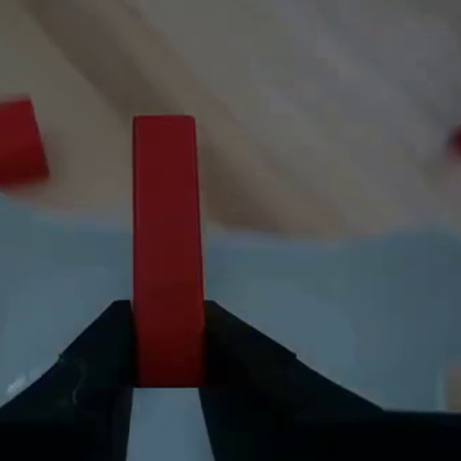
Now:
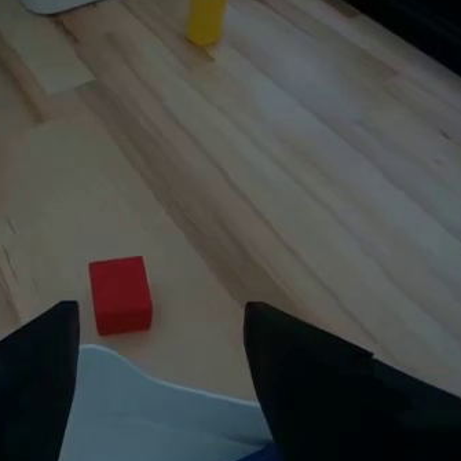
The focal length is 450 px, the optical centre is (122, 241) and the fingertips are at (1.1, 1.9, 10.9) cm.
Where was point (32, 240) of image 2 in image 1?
out of view
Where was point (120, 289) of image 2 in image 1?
[5, 132]
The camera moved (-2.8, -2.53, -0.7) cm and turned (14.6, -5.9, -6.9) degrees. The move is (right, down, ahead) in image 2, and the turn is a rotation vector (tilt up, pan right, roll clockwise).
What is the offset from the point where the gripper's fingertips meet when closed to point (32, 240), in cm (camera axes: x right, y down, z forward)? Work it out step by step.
Same point in image 1: out of view, so can't triangulate
Depth by eye ≈ 27.7 cm
Right of the camera = (x - centre x) · depth / focal length = (32 - 122) · 27.7 / 450 = -5.5 cm
Down from the camera = (y - centre y) · depth / focal length = (240 - 241) · 27.7 / 450 = -0.1 cm
From the fingertips = (right, down, depth) - fingertips = (-5.5, -0.1, 27.7) - (1.1, 1.9, 10.9) = (-6.6, -2.0, 16.8) cm
Would the fingertips close on that exact spot? no
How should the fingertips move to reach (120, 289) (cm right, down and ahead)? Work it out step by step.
Same point in image 1: (5, 132)
Lens distortion: small
Without the rotation = (5, 132) rotated by (-14.6, 5.9, 6.9) degrees = (63, 240)
Disparity in x = 63 - 120 = -57 px
Pixels from centre = 63 - 122 = -59 px
Depth = (focal length · move right - pixels from centre · move ahead) / disparity = (450 · (-2.8) - (-59) · (-0.7)) / (-57) = (-1260 - 41.3) / (-57) = -1301.3 / (-57) = 22.8 cm
Right of the camera = (x - centre x) · depth / focal length = (120 - 122) · 22.8 / 450 = -0.1 cm
Down from the camera = (y - centre y) · depth / focal length = (289 - 241) · 22.8 / 450 = 2.4 cm
From the fingertips = (right, down, depth) - fingertips = (-0.1, 2.4, 22.8) - (1.1, 1.9, 10.9) = (-1.2, 0.5, 11.9) cm
Would the fingertips close on that exact spot? no
